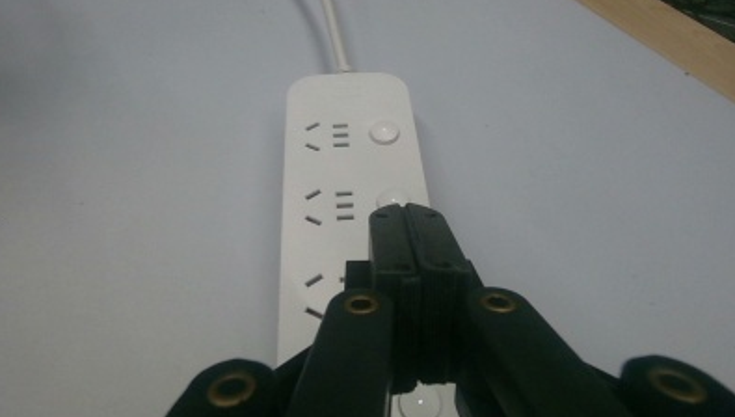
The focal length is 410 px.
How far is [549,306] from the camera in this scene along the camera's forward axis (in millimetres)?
196

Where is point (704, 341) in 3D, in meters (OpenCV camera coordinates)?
(0.156, 0.062, 0.189)

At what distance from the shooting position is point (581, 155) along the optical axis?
0.246 metres

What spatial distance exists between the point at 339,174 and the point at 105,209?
13.2 cm

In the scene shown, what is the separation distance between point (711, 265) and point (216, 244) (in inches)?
10.02

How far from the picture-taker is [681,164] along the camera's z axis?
0.799 feet

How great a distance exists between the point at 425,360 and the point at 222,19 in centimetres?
31.1

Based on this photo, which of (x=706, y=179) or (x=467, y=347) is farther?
(x=706, y=179)

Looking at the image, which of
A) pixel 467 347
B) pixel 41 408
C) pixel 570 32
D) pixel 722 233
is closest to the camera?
pixel 467 347

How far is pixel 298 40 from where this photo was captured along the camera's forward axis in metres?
0.295

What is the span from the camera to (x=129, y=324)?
18.3 cm

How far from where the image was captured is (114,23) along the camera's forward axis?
299mm

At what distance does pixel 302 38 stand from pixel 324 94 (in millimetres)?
100

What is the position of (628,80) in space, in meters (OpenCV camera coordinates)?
(0.179, -0.087, 0.280)

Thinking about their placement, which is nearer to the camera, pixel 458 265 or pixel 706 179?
pixel 458 265

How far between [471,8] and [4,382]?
365mm

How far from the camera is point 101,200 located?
21.8 centimetres

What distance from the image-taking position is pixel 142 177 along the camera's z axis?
0.744 feet

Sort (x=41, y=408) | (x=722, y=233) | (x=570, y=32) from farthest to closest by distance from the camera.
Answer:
(x=570, y=32) → (x=722, y=233) → (x=41, y=408)

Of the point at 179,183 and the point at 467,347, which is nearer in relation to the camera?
the point at 467,347

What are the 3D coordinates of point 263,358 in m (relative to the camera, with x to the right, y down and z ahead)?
(-0.046, 0.067, 0.178)

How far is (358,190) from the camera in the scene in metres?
0.189

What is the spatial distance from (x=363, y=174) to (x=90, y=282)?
0.144m
